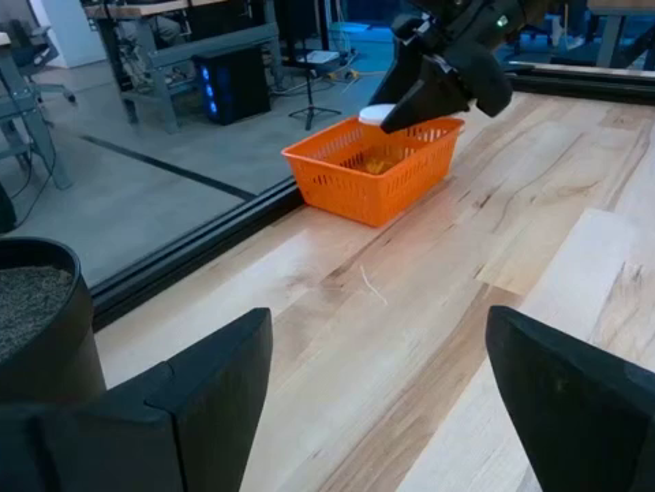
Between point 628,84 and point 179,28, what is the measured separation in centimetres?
324.9

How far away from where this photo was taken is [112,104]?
3906mm

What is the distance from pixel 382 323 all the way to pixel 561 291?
12.6cm

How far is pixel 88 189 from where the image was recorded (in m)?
2.54

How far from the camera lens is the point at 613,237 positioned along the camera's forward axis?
34.4cm

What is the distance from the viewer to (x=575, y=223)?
0.36 m

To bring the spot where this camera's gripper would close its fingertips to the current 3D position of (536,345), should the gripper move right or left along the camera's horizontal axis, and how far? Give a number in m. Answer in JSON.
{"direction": "right", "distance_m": 0.025}

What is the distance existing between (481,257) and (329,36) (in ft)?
15.30

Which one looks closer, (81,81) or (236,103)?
(236,103)

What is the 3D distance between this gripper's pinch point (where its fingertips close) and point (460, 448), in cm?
14.0

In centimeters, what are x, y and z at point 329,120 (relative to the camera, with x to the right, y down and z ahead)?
(1.8, -87.5, 311.5)

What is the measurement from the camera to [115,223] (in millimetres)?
2168

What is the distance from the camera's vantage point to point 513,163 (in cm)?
47.0

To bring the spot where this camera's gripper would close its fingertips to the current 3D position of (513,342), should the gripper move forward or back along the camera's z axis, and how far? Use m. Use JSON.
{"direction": "back", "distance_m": 0.019}

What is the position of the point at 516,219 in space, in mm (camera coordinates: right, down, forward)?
(165, -23, 379)

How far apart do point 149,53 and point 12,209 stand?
131.9cm

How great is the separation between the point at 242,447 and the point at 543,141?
1.738 feet

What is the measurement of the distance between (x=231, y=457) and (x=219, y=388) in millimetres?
16

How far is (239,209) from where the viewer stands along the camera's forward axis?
0.40 metres

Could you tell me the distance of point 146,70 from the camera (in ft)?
9.97

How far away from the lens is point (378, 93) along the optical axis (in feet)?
1.49

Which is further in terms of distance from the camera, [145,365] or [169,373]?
[145,365]

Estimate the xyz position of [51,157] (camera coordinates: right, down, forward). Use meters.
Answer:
(-1.489, -0.474, 2.425)

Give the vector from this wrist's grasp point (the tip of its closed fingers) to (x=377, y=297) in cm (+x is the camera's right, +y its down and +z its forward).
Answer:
(2.1, 1.6, 20.3)

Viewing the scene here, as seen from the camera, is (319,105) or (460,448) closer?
(460,448)

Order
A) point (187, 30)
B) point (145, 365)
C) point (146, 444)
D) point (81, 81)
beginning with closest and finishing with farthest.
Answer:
1. point (146, 444)
2. point (145, 365)
3. point (187, 30)
4. point (81, 81)

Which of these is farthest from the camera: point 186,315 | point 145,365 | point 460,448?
point 186,315
